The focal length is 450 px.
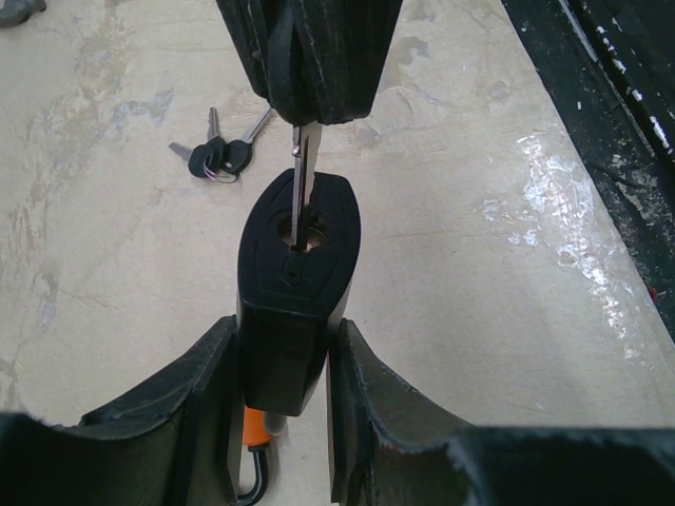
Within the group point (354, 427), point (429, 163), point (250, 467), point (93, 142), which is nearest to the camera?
point (354, 427)

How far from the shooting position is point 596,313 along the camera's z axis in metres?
0.224

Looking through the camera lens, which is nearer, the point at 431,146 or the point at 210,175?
the point at 431,146

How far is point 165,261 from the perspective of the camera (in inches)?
11.67

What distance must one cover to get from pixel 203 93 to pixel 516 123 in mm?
218

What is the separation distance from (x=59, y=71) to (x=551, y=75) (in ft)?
1.287

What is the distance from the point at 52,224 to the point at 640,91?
39.4cm

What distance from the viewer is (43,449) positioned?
0.037 meters

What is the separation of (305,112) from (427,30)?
0.250 metres

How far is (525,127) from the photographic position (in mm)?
262

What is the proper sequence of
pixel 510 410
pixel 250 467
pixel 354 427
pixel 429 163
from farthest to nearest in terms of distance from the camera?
pixel 429 163, pixel 250 467, pixel 510 410, pixel 354 427

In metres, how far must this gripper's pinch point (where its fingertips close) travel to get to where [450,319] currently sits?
0.120

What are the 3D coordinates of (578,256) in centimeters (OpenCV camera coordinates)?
(12.1, 0.2, 23.4)

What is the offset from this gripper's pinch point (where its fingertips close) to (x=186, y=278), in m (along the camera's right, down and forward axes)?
(-0.082, -0.009, 0.141)

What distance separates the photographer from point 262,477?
0.232m

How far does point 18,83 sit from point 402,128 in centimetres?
35.8

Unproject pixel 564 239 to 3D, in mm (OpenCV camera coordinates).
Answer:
(116, -7, 238)

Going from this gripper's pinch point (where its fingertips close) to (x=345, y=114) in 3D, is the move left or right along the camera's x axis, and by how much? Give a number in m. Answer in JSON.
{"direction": "right", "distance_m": 0.018}

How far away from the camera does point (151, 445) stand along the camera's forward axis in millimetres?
54

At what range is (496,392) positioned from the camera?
0.738 ft

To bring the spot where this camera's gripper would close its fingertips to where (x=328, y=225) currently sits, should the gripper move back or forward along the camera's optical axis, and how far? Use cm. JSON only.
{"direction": "back", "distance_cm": 3.2}

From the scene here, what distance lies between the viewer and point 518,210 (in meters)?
0.249

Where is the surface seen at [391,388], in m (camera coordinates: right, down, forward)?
(0.011, 0.027, 0.089)

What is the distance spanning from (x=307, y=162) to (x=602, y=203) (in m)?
0.199

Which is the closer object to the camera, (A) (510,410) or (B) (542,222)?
(A) (510,410)

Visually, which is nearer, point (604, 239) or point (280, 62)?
point (280, 62)

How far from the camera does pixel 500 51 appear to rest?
0.279m
